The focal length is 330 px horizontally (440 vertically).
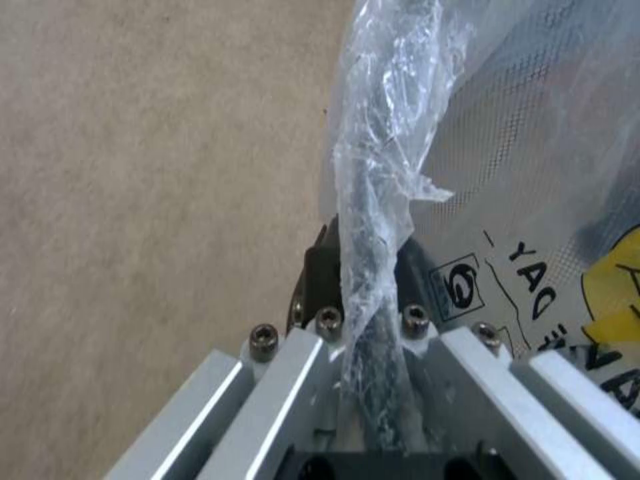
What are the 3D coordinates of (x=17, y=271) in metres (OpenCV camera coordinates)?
(-0.361, 0.025, 0.386)

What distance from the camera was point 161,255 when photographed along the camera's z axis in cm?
42.1

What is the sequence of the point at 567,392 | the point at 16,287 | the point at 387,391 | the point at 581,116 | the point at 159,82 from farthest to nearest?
the point at 159,82 → the point at 16,287 → the point at 581,116 → the point at 387,391 → the point at 567,392

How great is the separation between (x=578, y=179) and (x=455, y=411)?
0.176 m

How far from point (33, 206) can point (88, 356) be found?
173 mm

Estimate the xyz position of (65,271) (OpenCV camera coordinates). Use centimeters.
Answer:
(-31.1, 2.6, 39.5)

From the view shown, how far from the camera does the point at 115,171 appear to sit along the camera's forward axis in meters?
0.447

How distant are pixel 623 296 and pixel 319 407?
0.688 ft

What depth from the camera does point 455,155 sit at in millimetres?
212

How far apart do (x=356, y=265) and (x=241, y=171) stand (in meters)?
0.403

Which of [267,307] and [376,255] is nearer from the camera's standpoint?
[376,255]

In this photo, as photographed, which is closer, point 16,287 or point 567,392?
point 567,392

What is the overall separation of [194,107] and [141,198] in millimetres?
132

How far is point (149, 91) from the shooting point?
0.497m

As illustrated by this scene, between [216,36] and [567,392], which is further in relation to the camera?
[216,36]

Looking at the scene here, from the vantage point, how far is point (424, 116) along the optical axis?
11.1 cm

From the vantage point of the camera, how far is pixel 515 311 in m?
0.234

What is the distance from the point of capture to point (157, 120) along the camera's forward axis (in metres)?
0.482

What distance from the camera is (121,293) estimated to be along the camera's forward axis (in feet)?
1.308

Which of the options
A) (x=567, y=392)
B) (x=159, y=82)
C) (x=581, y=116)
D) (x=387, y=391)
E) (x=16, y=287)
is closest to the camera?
(x=567, y=392)

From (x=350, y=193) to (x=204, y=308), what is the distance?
0.355m

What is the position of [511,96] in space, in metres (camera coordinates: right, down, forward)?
(0.109, -0.063, 0.186)

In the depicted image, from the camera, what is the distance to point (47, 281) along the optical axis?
388 mm
